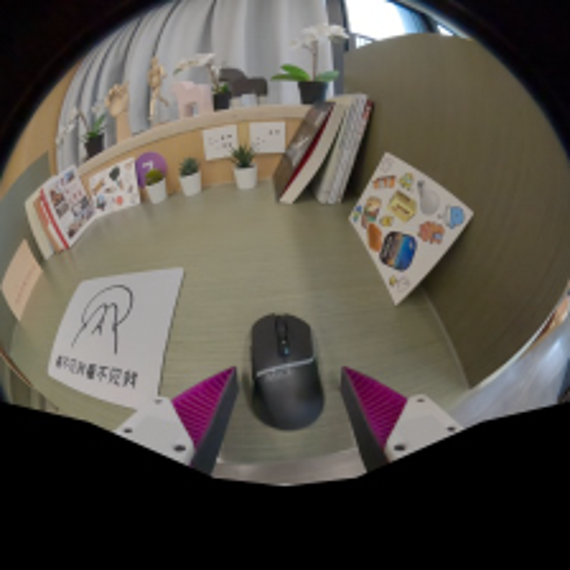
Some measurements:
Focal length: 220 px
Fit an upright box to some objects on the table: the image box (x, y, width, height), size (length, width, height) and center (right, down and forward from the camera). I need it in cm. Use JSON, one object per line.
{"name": "black computer mouse", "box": [252, 316, 71, 114], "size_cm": [10.0, 5.5, 4.0], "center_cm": [0.0, 7.4, 18.1]}

